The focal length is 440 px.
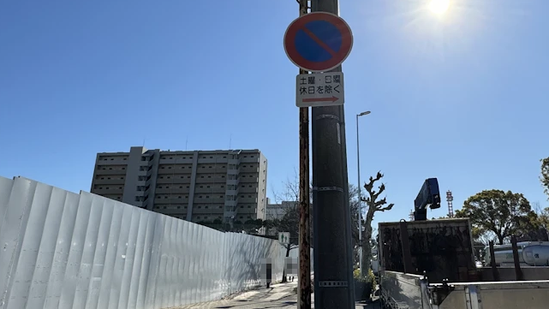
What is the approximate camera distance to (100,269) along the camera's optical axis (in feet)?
39.4

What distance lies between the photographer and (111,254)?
1250 centimetres

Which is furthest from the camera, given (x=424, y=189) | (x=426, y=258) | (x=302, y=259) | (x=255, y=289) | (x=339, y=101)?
(x=255, y=289)

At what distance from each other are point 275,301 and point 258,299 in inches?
72.4

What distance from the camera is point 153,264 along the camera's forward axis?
48.9ft

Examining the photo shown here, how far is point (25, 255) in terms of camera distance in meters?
9.46

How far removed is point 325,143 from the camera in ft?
9.80

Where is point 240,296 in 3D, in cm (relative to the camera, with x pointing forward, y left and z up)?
(2310, 154, -707)

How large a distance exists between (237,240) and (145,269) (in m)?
10.0

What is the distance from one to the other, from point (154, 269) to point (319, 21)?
13390mm

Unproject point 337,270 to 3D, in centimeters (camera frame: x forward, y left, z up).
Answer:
(277, -41, -71)

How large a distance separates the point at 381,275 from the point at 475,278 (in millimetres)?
1898

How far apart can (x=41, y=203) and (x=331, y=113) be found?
863cm

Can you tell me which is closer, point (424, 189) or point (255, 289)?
point (424, 189)

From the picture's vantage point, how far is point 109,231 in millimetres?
12344

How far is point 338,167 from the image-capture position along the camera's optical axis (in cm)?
296

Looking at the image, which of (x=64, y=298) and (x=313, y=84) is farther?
(x=64, y=298)

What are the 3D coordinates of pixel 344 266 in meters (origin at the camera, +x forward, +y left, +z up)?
(2.81, -0.46, -0.70)

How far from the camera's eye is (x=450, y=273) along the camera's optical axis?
32.1 feet

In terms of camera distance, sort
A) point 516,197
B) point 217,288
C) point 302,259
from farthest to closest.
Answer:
1. point 516,197
2. point 217,288
3. point 302,259

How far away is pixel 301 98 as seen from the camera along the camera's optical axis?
2.95 metres

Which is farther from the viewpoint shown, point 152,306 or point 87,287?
point 152,306

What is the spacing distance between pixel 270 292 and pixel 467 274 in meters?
18.3
